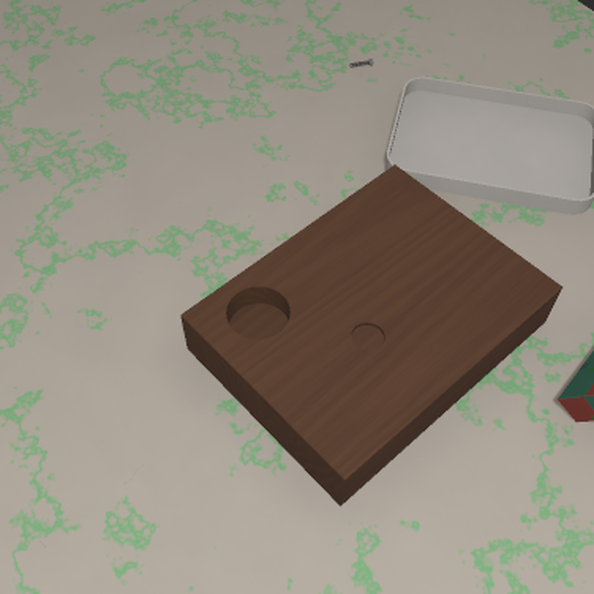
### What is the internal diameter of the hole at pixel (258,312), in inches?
~1.7 inches.

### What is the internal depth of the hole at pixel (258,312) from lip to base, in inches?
~0.8 inches.

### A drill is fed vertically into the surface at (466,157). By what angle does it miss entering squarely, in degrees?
~0°.

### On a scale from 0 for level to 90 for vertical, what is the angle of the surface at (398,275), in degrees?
~0°.

